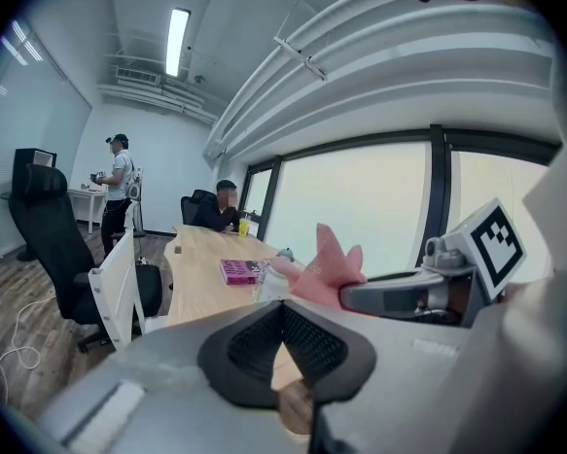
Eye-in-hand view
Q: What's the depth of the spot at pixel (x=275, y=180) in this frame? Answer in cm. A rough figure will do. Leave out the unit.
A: 180
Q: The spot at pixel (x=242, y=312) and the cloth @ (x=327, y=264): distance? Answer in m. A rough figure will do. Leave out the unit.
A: 0.11
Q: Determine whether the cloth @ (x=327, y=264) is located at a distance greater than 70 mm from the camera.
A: Yep
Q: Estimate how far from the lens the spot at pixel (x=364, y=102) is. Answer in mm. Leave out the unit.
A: 694
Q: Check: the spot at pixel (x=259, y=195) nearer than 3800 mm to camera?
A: Yep
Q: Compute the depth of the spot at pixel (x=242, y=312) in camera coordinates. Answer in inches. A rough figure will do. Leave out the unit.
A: 3
